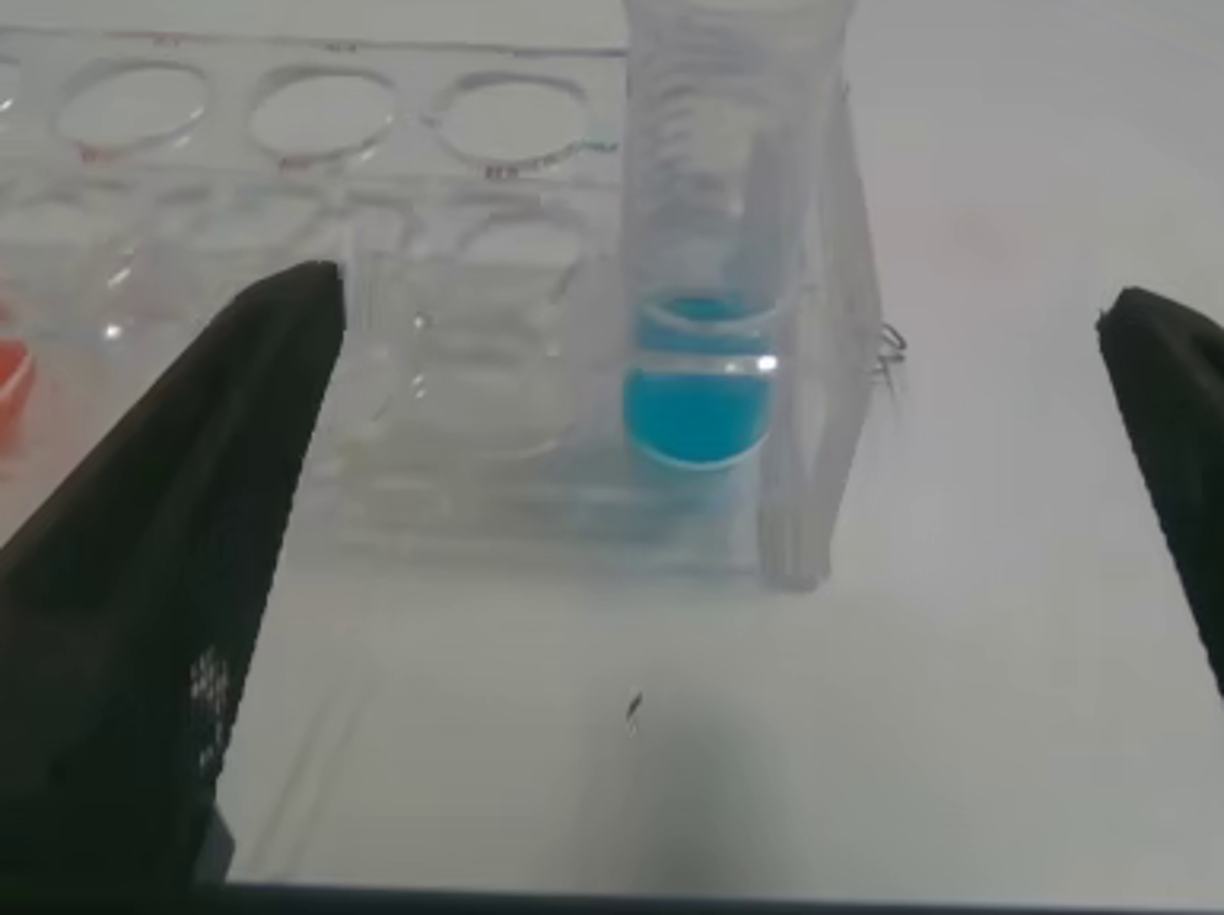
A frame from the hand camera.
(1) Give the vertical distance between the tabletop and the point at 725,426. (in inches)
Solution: about 1.5 inches
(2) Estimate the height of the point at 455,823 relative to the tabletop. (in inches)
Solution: about 0.0 inches
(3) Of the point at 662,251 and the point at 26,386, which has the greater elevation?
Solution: the point at 662,251
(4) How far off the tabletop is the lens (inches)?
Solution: about 7.6 inches
